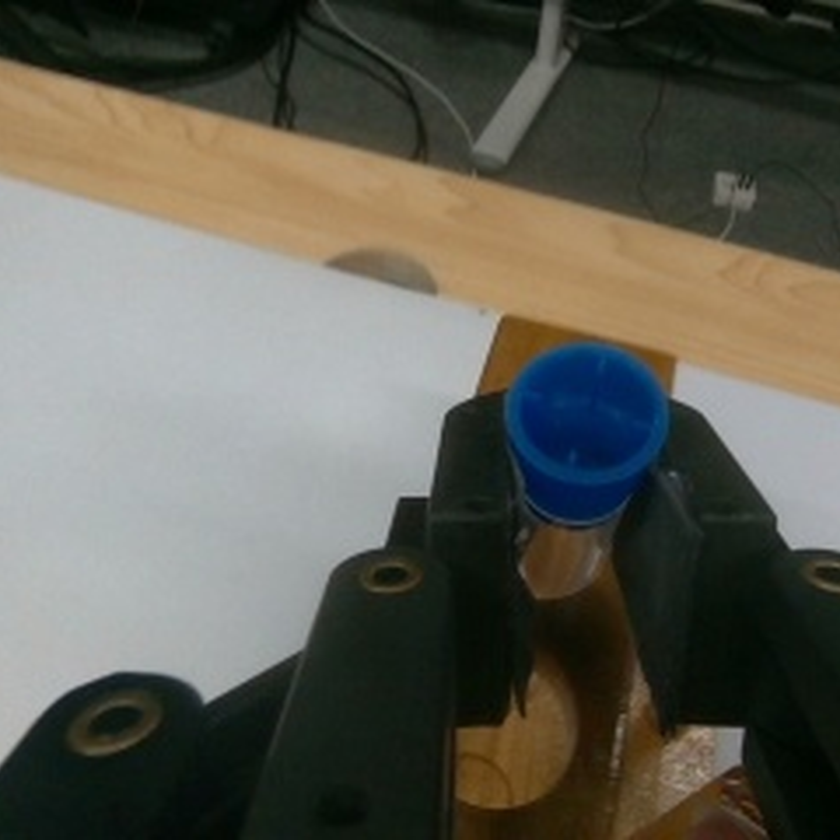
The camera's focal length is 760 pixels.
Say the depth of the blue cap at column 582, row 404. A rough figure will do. 9 cm
